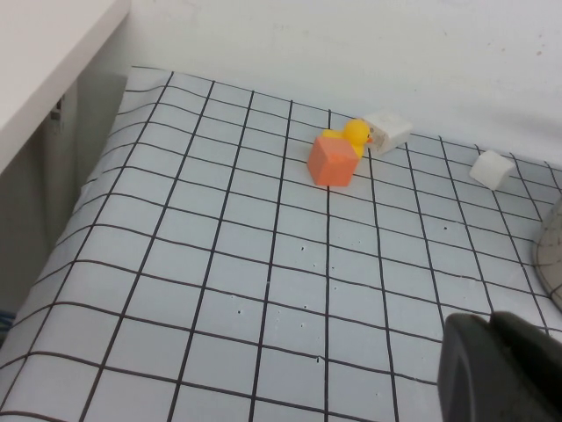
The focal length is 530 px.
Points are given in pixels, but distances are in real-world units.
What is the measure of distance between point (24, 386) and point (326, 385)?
0.191m

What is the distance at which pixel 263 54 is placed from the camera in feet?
2.194

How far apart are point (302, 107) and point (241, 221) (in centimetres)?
25.7

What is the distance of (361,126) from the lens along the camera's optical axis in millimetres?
592

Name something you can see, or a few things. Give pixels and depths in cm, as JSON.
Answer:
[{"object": "yellow duck", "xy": [356, 134], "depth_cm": 58.9}, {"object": "orange block", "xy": [333, 160], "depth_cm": 53.2}]

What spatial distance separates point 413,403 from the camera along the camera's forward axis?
1.228 feet

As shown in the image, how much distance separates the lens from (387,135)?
2.044 feet

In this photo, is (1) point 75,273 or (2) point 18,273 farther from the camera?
(2) point 18,273

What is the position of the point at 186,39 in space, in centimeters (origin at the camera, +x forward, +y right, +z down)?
(66.3, -11.3, -22.3)

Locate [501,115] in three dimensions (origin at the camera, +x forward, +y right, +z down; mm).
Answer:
(696, 292, -134)

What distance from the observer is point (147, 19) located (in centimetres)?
65.1

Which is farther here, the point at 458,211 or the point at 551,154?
the point at 551,154

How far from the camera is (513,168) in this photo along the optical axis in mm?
633

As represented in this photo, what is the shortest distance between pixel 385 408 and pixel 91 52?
453 millimetres

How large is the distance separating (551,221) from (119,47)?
0.540 meters

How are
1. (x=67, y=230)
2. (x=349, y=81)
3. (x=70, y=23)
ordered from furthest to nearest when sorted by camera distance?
(x=349, y=81), (x=70, y=23), (x=67, y=230)

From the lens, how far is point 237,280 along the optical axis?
42.2 centimetres

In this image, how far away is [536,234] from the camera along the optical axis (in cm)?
58.7
